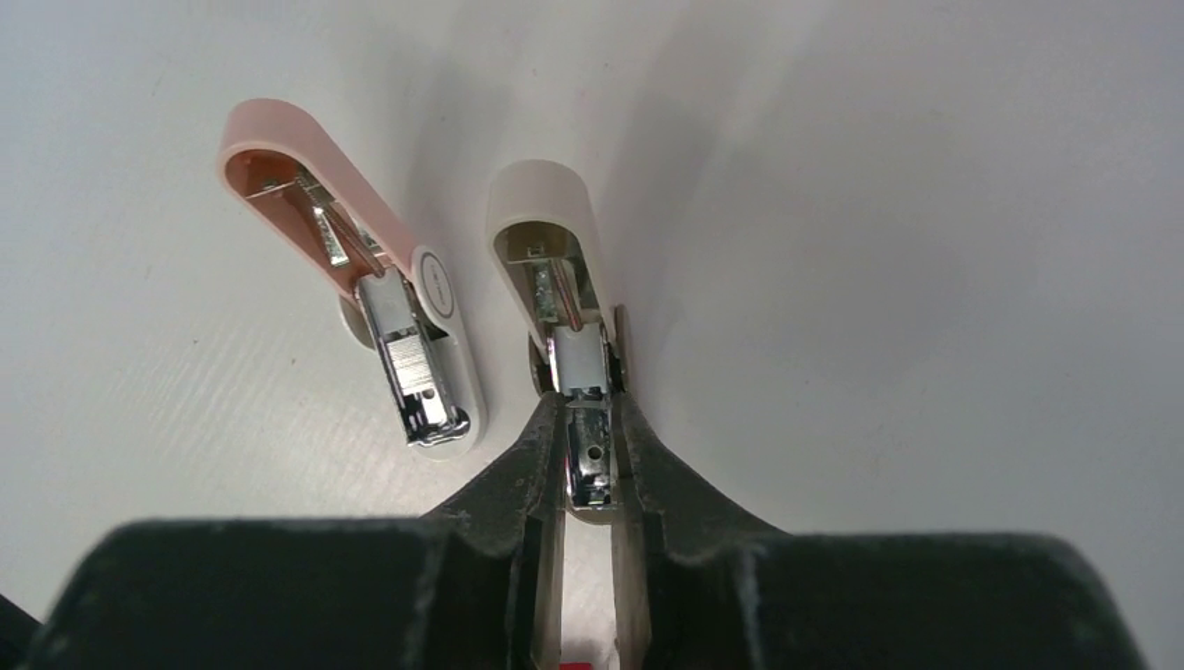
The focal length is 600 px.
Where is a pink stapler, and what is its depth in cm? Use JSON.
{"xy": [285, 170], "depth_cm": 13.6}
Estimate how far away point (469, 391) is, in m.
0.19
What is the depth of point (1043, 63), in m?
0.17
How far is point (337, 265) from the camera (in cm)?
16.9
